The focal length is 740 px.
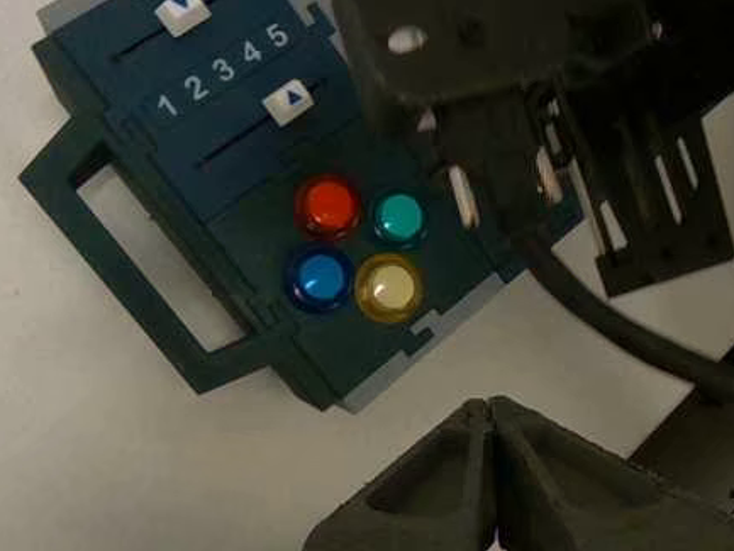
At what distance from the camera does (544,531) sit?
9.3cm

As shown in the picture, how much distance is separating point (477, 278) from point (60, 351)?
21.9 cm

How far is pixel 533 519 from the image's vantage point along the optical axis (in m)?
0.100

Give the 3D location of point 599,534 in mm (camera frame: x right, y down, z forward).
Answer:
(26, 29, 79)

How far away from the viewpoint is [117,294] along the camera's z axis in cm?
32.6

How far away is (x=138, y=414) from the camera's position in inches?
15.84

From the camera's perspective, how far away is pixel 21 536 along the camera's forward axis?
1.264ft

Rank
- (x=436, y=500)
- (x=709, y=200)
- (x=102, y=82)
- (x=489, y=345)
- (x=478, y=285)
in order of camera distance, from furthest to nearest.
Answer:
(x=489, y=345), (x=478, y=285), (x=102, y=82), (x=709, y=200), (x=436, y=500)

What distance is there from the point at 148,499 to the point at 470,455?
335 mm

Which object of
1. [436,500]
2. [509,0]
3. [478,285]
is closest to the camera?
[436,500]

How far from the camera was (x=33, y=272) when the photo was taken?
39.6 cm

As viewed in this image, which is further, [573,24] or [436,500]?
[573,24]

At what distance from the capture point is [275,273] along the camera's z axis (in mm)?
337

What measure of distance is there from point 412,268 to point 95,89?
15.8 cm

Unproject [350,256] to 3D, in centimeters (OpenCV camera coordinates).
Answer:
(-0.7, -0.8, 34.7)

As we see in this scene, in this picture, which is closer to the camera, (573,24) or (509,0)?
(509,0)

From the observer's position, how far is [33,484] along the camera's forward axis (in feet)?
1.273

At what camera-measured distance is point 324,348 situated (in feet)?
1.116

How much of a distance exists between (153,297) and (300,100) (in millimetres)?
107

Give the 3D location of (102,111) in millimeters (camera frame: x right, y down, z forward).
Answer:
(-111, -70, 326)

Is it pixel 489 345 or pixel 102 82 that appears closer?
pixel 102 82

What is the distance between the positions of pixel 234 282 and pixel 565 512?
0.261m

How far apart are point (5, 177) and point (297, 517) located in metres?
0.238
